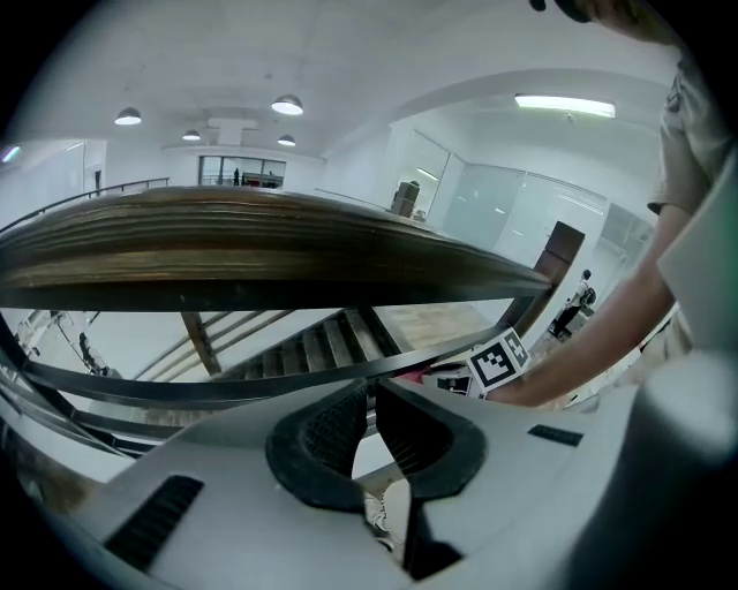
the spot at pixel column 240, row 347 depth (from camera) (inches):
71.7
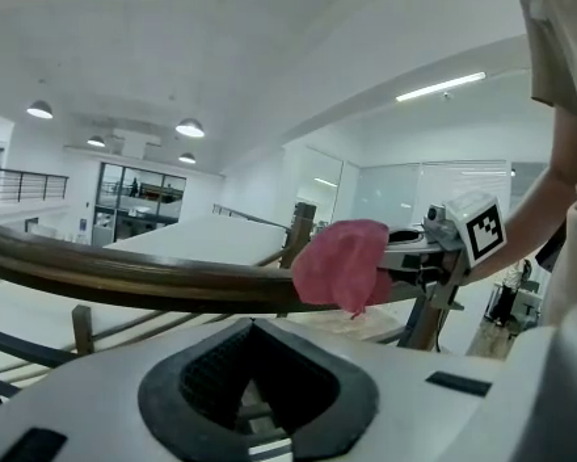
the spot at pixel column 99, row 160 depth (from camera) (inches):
202.3
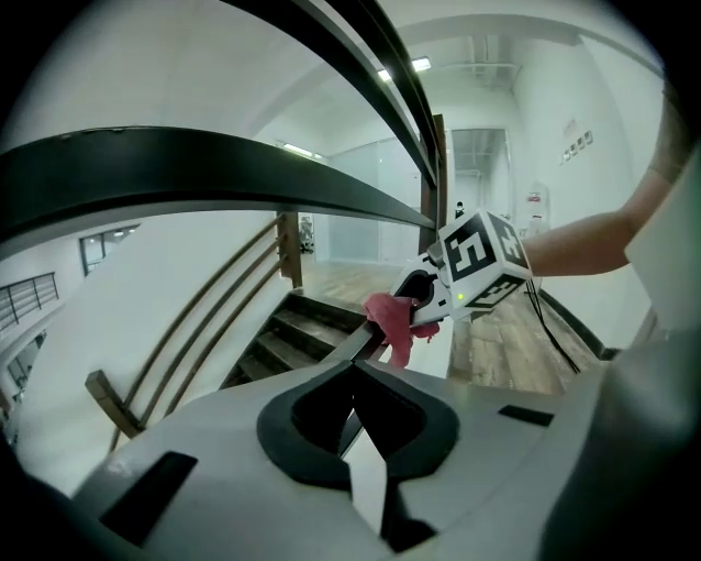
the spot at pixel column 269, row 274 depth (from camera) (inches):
64.1
